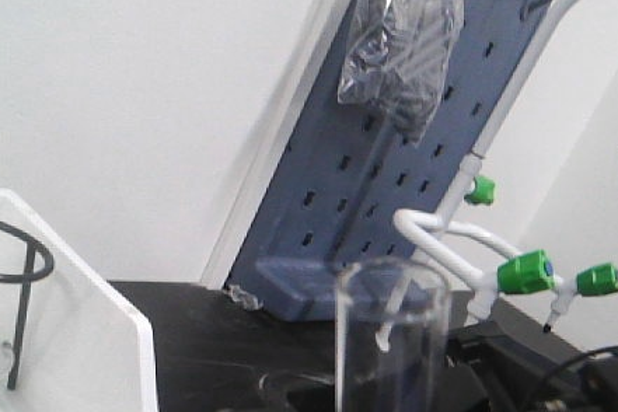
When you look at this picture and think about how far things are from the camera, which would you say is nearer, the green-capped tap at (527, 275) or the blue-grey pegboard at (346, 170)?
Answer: green-capped tap
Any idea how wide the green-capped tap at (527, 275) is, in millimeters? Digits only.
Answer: 53
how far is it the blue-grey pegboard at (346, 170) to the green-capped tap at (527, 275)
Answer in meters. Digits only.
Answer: 0.314
